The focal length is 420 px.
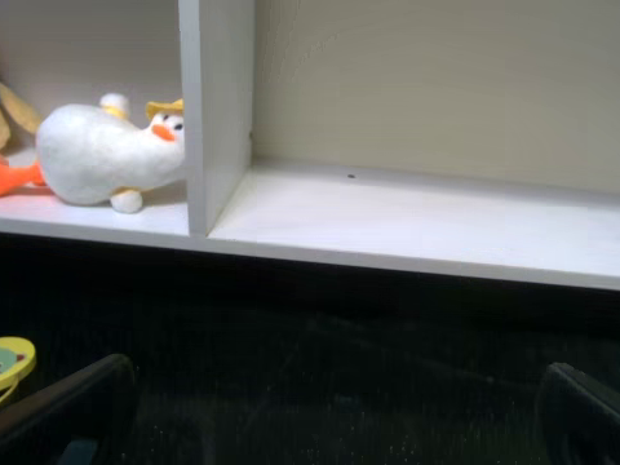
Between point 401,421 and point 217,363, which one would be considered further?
point 217,363

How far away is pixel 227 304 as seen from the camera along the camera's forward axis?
1.307 ft

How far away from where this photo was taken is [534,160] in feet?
1.476

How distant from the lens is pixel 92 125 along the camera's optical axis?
308 millimetres

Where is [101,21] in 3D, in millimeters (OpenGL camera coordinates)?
(-188, 191, -395)

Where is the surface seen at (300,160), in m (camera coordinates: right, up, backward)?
(-0.010, 0.079, -0.471)

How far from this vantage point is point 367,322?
0.385 metres

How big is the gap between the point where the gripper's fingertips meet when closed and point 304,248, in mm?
212

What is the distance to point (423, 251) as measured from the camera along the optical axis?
1.024 ft

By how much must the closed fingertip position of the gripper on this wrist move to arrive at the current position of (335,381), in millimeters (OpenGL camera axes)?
(13, -78, -222)

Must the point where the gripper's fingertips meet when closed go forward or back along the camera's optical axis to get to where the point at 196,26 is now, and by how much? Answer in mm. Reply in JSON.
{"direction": "forward", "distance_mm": 152}

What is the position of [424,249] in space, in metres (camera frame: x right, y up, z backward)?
(0.087, -0.013, -0.314)

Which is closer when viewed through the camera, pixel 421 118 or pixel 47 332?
pixel 47 332

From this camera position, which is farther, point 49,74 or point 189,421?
point 49,74

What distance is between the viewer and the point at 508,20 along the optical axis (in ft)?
1.287

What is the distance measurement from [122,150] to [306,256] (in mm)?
151

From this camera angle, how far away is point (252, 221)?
1.104ft

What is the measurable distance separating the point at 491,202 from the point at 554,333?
139 mm

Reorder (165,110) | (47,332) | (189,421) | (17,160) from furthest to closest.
(17,160)
(47,332)
(165,110)
(189,421)

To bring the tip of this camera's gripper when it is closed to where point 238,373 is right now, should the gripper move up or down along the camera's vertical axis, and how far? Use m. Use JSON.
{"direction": "down", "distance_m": 0.071}

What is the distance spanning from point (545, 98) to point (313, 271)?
302 mm

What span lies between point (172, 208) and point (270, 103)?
6.65 inches

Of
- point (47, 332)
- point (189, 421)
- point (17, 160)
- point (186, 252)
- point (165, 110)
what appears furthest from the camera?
point (186, 252)

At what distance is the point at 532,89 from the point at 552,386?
414mm

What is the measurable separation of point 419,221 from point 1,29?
414 millimetres

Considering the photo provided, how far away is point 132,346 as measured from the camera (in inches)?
13.48

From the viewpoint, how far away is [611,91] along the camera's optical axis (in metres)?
0.413
